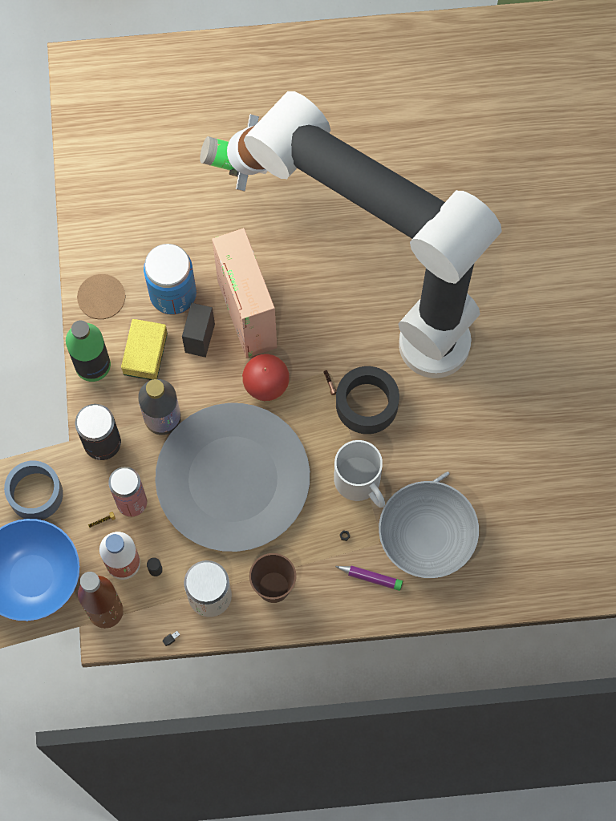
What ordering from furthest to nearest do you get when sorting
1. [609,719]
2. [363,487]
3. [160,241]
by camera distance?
1. [160,241]
2. [363,487]
3. [609,719]

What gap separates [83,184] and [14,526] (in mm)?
665

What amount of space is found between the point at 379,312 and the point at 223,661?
93.9cm

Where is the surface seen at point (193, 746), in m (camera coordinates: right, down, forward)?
(-0.166, 0.488, 2.601)

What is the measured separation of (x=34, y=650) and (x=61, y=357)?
65.3cm

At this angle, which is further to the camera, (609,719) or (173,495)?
(173,495)

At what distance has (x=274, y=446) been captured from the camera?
3118 millimetres

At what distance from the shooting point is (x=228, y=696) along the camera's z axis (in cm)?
372.7

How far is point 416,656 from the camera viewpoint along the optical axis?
375.2 centimetres

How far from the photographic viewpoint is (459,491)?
304.9 cm

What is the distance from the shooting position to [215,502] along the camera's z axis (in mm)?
3092

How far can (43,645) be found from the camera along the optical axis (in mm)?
3761

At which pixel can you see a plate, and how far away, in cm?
(232, 477), 310.5 cm

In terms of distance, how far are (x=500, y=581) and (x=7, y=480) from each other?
33.77 inches

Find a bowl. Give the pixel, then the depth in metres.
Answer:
[428, 529], 3.076 metres

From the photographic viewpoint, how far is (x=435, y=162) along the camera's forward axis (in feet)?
10.816

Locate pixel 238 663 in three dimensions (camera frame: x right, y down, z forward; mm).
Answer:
(-145, 530, 3748)

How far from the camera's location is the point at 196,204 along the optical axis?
3.272 metres

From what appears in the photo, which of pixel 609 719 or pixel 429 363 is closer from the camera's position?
pixel 609 719
